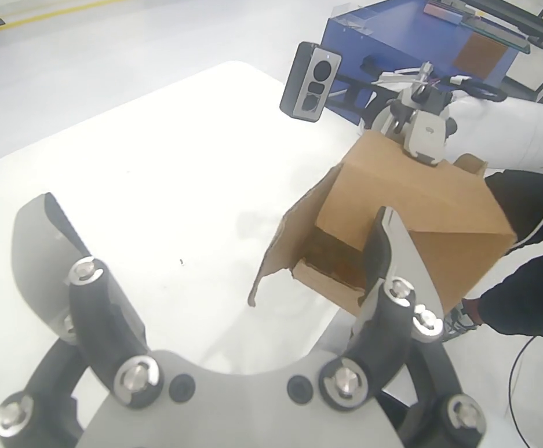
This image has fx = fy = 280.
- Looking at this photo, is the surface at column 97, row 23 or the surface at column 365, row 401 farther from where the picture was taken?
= surface at column 97, row 23
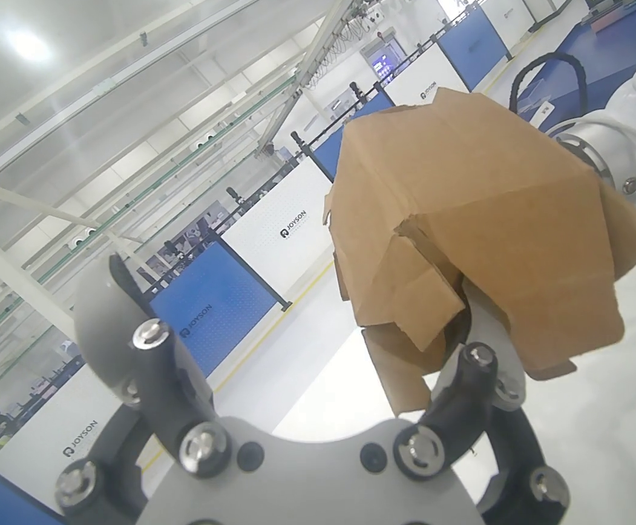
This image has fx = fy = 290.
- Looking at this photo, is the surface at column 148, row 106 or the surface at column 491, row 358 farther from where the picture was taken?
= surface at column 148, row 106
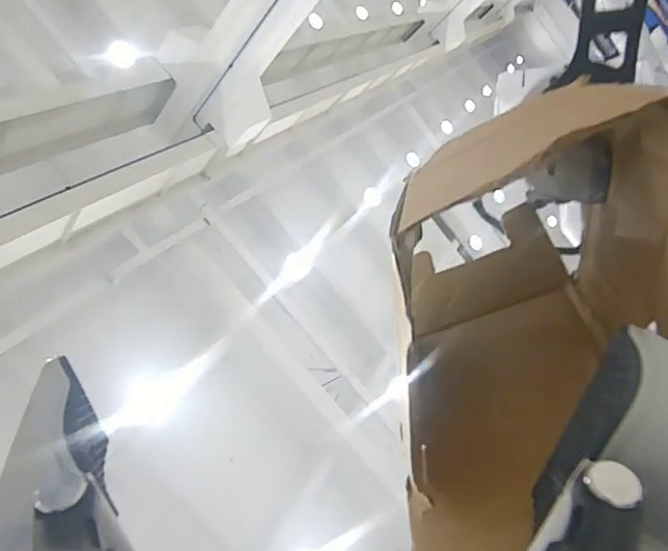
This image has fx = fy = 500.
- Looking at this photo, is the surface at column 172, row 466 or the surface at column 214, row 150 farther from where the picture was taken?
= surface at column 214, row 150
